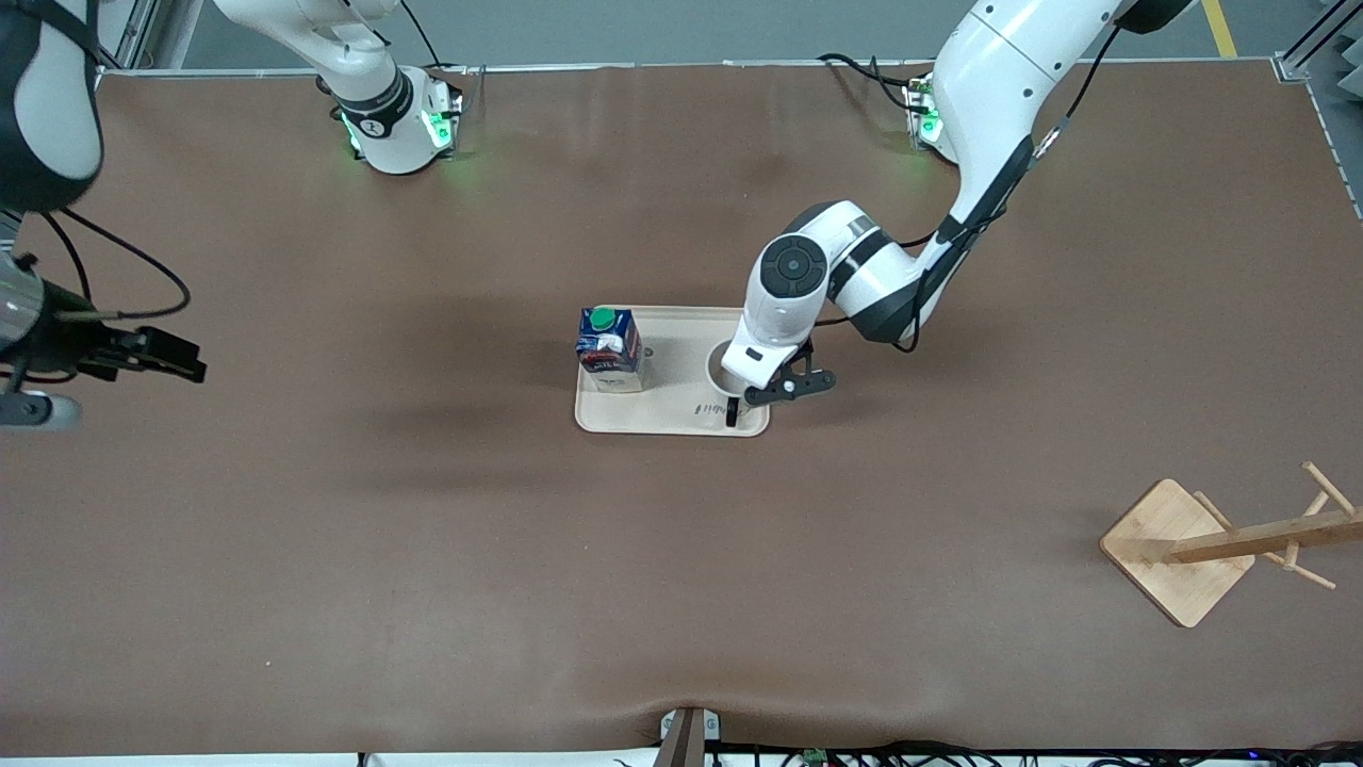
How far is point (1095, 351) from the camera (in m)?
1.14
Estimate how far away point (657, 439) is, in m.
1.10
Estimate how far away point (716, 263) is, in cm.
120.9
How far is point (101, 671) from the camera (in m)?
0.99
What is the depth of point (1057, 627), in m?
0.99
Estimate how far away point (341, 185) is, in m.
1.28
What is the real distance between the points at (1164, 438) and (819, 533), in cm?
56.3
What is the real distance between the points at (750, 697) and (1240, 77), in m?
1.45
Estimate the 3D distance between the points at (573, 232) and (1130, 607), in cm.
104.0
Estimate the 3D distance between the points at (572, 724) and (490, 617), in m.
0.19
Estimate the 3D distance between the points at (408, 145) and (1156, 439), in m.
1.33
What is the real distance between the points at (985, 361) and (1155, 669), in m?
0.49
